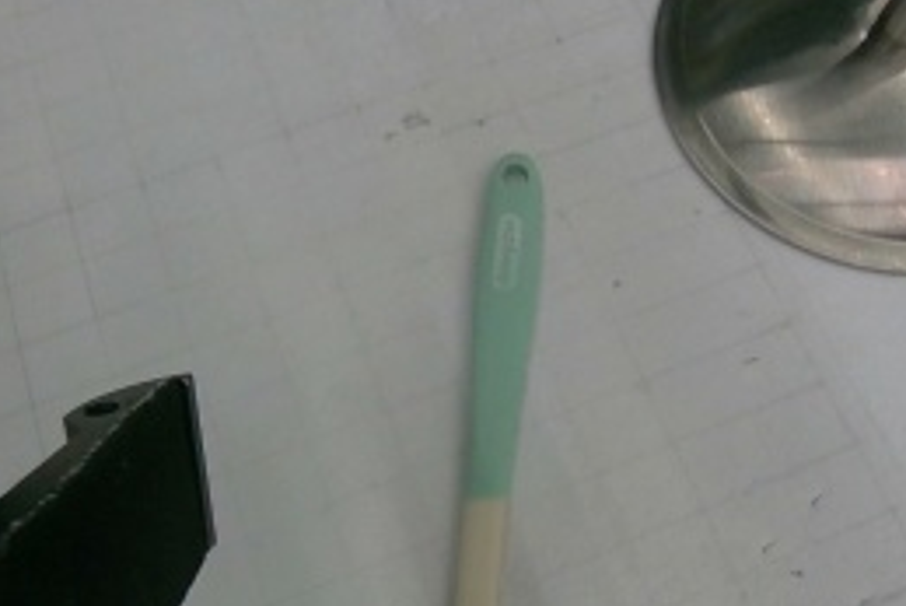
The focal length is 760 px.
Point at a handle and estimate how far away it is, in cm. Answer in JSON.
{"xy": [508, 257], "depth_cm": 22.9}
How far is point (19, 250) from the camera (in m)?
0.231
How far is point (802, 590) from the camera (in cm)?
20.0
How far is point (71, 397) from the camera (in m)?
0.218
